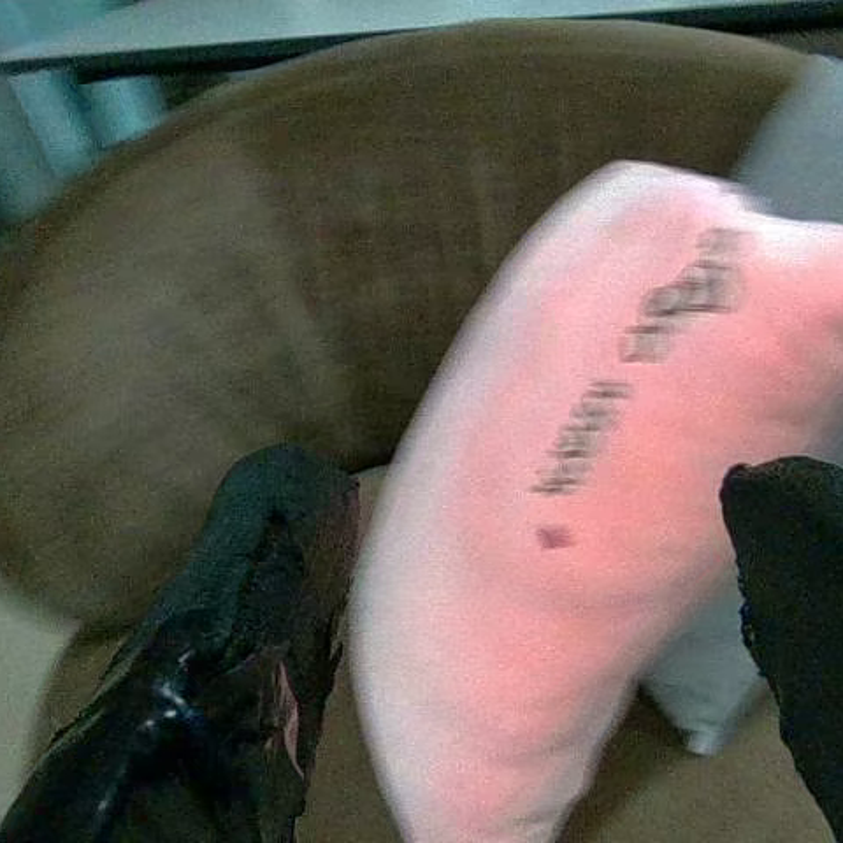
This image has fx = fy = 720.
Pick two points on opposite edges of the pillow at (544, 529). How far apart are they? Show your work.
Real size ≈ 33.9 cm
Endpoints: (374, 757), (777, 218)
Size in pixels = √((777 − 374)² + (757 − 218)²) = 673 px
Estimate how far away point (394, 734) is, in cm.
37.8
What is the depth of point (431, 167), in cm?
63.8
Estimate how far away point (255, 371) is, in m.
0.61
